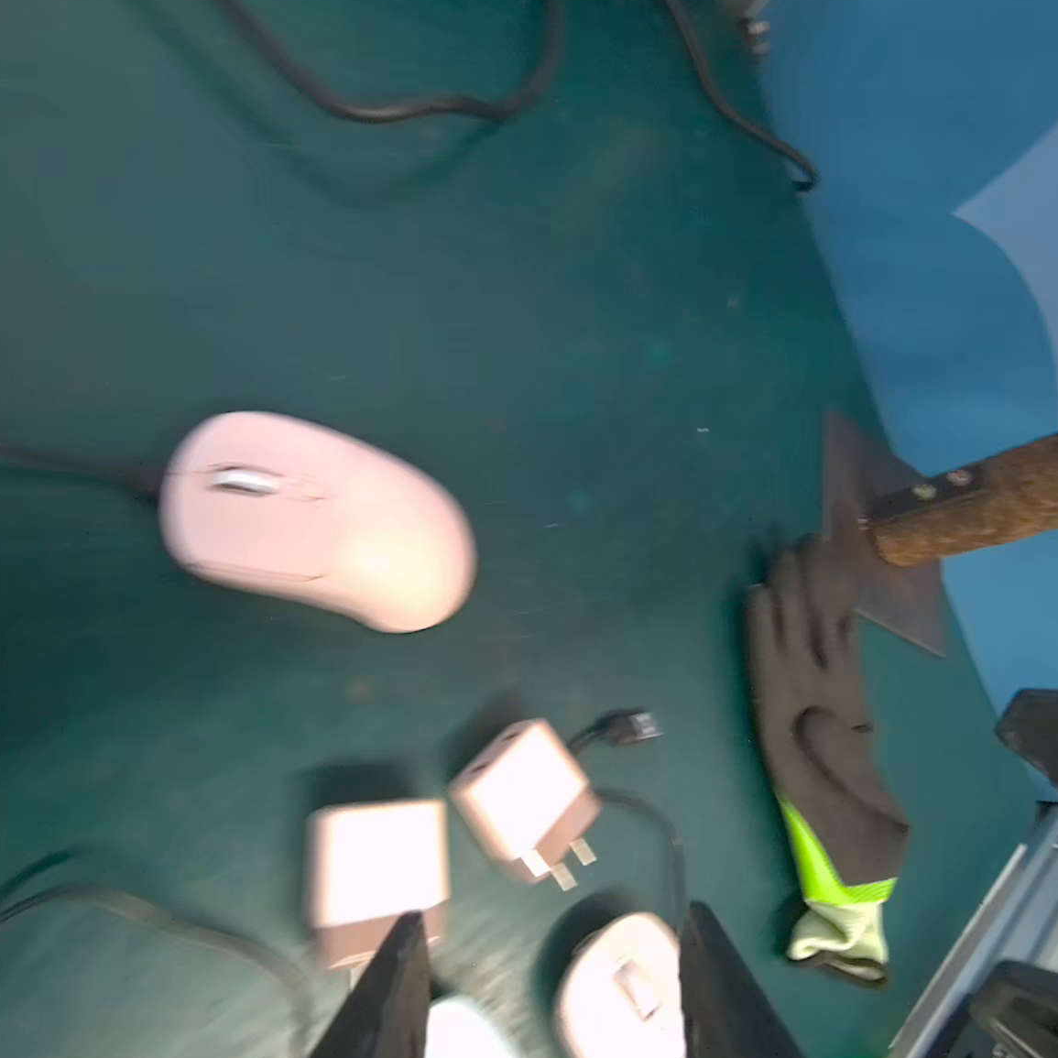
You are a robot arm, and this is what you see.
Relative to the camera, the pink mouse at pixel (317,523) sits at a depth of 21.0 centimeters.
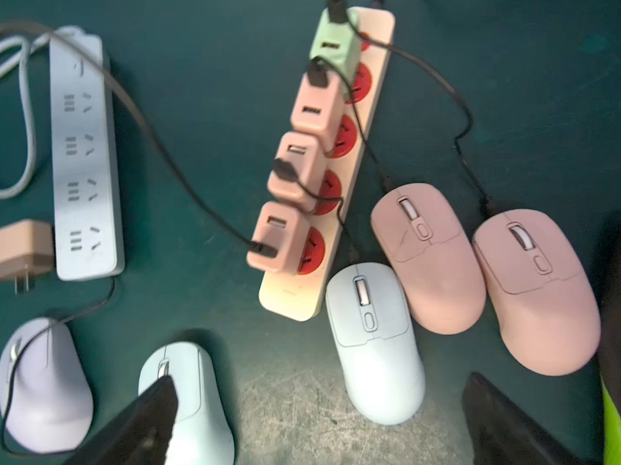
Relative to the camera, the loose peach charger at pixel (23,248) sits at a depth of 27.2 centimeters.
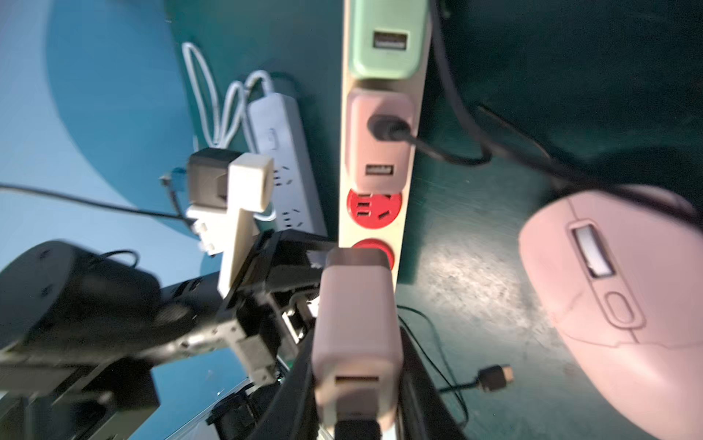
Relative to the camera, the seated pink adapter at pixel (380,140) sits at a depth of 11.9 centimeters.
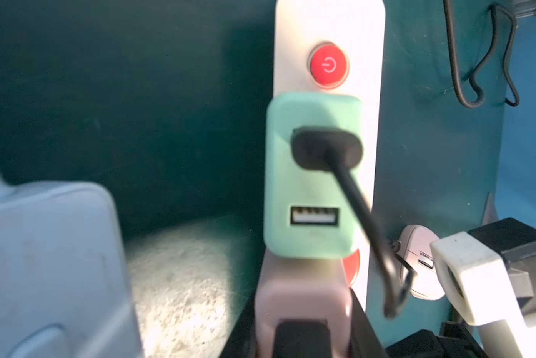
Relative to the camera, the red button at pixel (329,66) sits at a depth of 9.4 centimeters.
